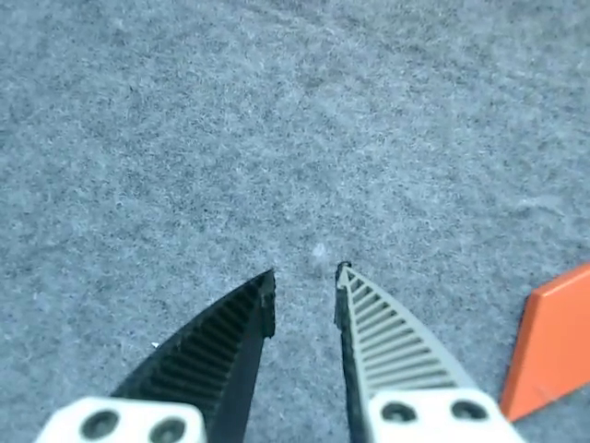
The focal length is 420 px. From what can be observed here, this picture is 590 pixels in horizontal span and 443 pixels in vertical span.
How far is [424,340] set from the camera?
0.308 feet

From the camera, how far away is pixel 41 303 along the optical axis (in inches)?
6.68

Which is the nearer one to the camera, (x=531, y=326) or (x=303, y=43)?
(x=531, y=326)

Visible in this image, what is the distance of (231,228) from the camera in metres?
0.168

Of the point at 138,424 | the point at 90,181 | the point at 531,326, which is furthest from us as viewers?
the point at 90,181

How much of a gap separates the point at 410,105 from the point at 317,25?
0.168 ft

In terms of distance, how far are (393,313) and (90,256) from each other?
126 mm

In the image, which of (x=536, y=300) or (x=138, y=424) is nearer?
(x=138, y=424)

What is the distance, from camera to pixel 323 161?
0.551ft

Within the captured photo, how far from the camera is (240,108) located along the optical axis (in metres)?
0.172

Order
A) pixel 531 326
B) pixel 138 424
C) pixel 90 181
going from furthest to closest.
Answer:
pixel 90 181
pixel 531 326
pixel 138 424

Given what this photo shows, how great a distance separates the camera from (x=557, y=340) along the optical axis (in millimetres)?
149

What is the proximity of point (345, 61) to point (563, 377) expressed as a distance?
0.144 m

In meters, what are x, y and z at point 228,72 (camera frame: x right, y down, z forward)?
(-0.027, -0.062, 0.174)

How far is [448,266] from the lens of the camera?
16.2 cm

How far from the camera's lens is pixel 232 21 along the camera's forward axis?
0.175m

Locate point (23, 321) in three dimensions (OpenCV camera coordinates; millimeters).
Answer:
(-110, 40, 169)

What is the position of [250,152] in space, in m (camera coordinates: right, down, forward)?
(-0.018, -0.029, 0.170)

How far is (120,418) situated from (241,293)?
0.050 m

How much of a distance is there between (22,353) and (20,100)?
0.347 feet

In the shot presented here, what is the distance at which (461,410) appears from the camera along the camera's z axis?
0.076 metres

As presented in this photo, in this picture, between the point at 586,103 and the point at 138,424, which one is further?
the point at 586,103

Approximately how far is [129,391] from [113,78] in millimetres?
141
